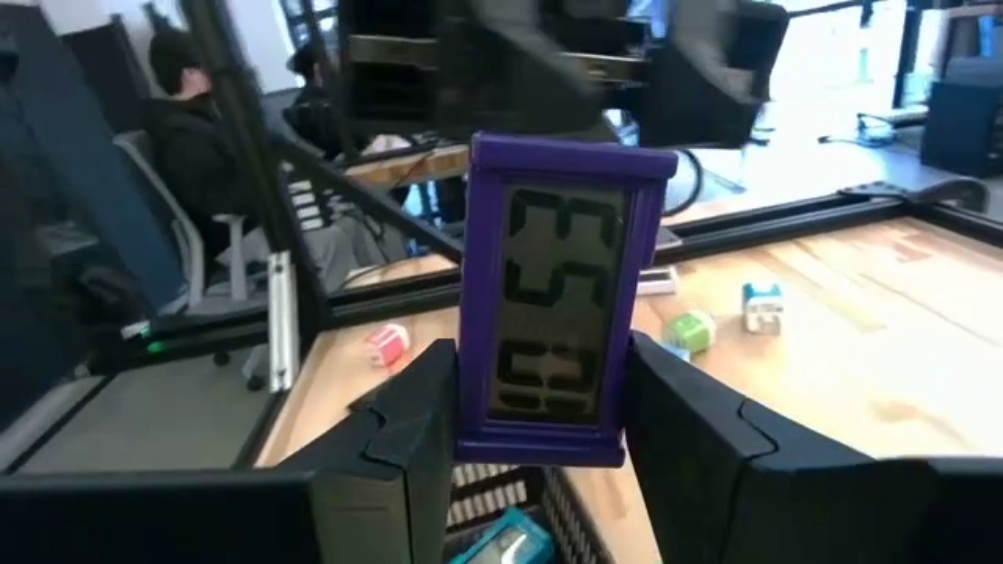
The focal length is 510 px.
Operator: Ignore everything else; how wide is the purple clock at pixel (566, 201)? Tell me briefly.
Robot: Just about 31 millimetres.
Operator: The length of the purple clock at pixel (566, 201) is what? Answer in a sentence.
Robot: That's around 59 millimetres.
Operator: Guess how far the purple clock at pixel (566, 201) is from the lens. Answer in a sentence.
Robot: I'd say 88 millimetres.
